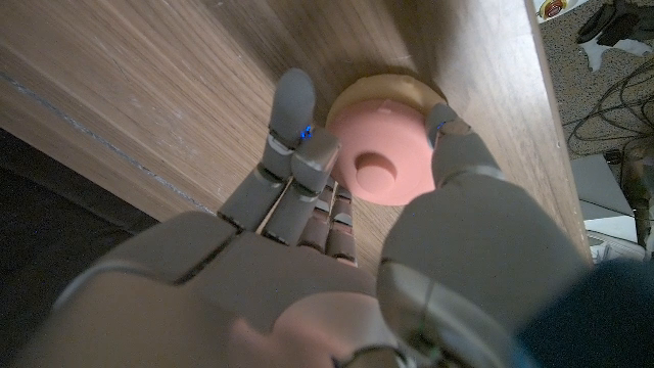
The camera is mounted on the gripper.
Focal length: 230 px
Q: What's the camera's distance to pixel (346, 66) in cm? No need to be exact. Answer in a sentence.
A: It's about 15 centimetres away.
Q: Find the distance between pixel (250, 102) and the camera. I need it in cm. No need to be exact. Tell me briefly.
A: Maybe 20 centimetres.
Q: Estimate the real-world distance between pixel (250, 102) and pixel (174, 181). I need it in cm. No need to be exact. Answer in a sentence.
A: I get 25 centimetres.
